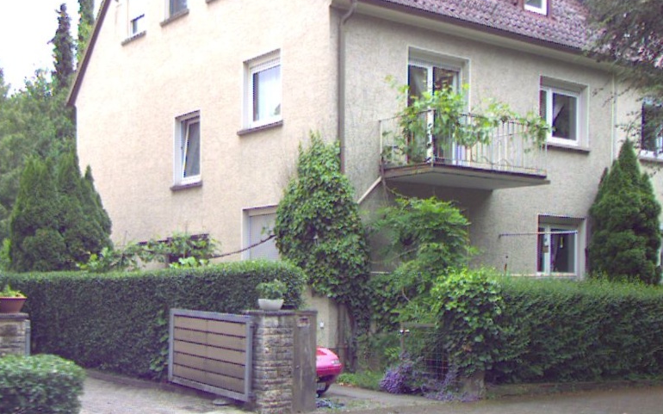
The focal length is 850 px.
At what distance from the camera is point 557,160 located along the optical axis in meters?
20.5

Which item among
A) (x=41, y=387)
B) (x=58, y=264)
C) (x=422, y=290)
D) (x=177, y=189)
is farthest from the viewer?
(x=177, y=189)

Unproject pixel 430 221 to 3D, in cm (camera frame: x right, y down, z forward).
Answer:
(157, 25, 1474)

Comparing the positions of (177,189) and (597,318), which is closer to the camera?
(597,318)

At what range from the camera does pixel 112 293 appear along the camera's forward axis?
44.2 ft

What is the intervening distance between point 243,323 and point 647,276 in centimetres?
1278

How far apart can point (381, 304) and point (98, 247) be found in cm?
511

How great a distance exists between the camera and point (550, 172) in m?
20.3

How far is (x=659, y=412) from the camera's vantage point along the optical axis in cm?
1184

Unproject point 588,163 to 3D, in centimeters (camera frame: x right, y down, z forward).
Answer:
(573, -90, 2140)

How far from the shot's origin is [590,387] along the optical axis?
14.4 metres

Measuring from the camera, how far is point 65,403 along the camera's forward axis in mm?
4897

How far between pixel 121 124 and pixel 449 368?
11238 mm

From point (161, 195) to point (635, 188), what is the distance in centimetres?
1044

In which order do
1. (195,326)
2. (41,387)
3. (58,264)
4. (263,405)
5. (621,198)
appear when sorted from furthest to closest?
1. (621,198)
2. (58,264)
3. (195,326)
4. (263,405)
5. (41,387)

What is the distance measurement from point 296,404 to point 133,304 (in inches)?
140

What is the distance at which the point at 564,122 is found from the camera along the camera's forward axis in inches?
889

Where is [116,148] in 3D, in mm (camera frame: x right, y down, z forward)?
(-5387, -1464, 21113)

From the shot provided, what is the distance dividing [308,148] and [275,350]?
5.92m

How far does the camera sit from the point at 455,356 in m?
13.2

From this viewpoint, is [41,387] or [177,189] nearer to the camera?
[41,387]

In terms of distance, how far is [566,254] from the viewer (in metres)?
21.1

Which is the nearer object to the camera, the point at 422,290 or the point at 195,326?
the point at 195,326
